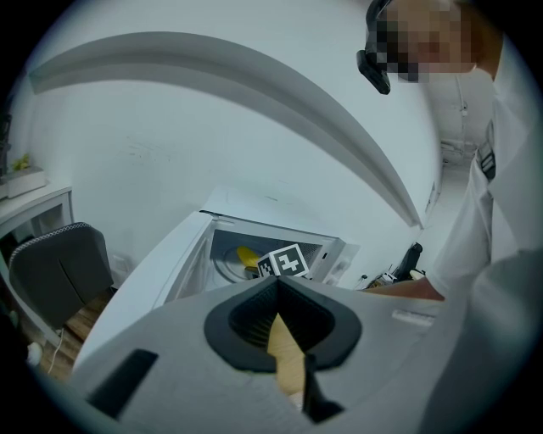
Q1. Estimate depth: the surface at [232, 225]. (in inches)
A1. 9.0 inches.

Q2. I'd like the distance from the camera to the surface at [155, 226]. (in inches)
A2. 18.8 inches.

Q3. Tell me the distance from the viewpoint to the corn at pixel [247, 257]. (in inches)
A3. 15.8 inches.

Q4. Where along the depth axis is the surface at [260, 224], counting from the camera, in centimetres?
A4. 24.7 centimetres.

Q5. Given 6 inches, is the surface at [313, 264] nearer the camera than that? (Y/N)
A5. N.

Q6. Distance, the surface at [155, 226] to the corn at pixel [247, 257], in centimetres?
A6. 48.6 centimetres.

